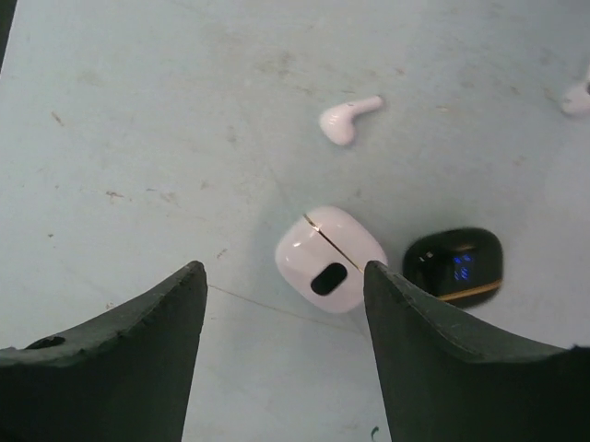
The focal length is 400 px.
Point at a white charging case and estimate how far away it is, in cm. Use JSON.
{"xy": [325, 249], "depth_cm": 18.8}
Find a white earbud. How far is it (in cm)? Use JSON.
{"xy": [336, 117], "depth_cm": 17.7}
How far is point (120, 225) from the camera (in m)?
0.190
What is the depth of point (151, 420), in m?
0.090
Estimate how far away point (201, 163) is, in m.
0.186
